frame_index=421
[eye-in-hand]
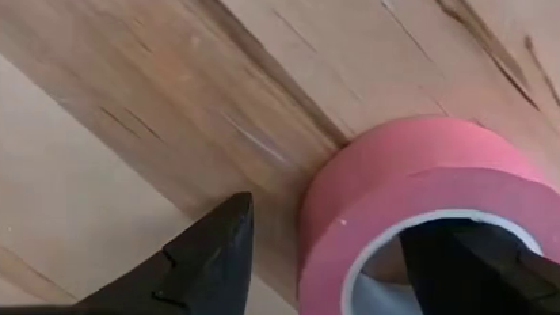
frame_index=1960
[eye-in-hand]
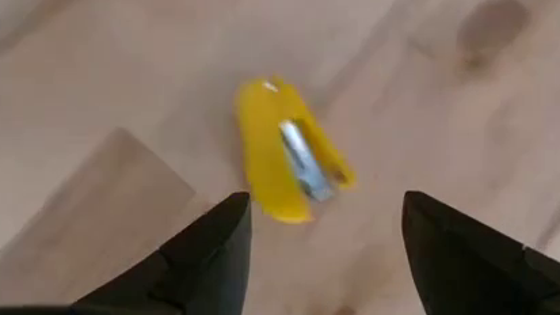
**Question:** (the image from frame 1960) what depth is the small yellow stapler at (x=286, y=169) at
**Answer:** 12.2 cm, roughly.

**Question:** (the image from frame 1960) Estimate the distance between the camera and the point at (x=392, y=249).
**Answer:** Roughly 13.7 cm from the viewpoint.

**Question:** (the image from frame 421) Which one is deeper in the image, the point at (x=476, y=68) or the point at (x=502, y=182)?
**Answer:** The point at (x=476, y=68) is more distant.

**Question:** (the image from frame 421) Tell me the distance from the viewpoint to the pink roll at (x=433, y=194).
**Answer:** Maybe 8.2 cm.

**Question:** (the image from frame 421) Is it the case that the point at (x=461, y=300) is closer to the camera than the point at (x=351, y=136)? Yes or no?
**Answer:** yes

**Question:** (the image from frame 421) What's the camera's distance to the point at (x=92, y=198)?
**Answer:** Roughly 12.1 cm.

